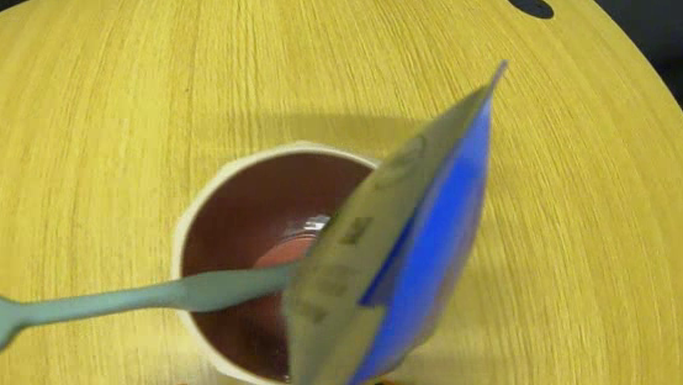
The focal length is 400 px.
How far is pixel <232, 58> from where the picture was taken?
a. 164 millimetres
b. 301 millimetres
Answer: b
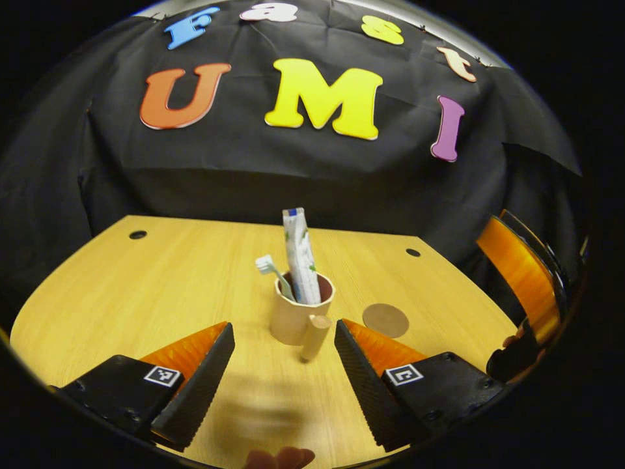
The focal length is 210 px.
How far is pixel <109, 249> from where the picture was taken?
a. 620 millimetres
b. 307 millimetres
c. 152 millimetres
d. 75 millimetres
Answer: b
